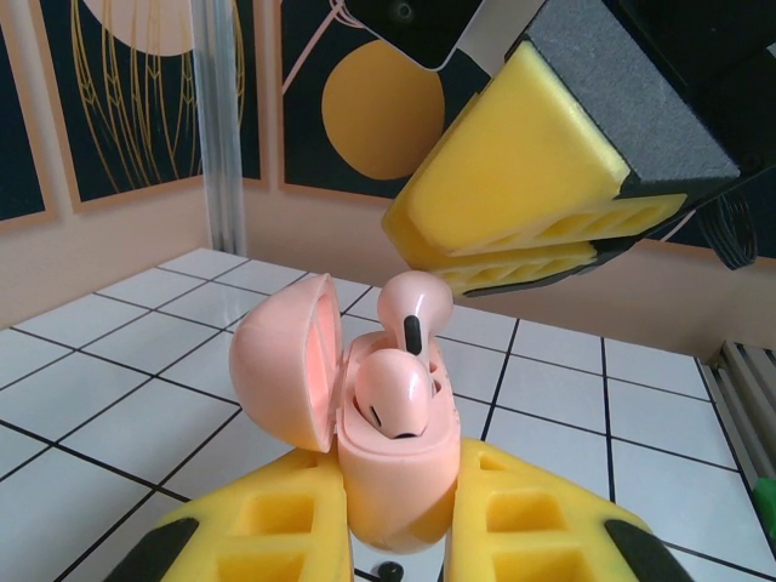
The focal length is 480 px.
Prompt: If you're looking at the lid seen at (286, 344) in the image and want to look at the tall earbud seen at (416, 300) next, which way do you shift your gaze, left or right?
[a] right
[b] left
Response: [a]

Prompt: Turn the photo upside down with a half-turn. Is the tall earbud seen at (416, 300) then to the right or left of the lid?
[a] left
[b] right
Response: [a]

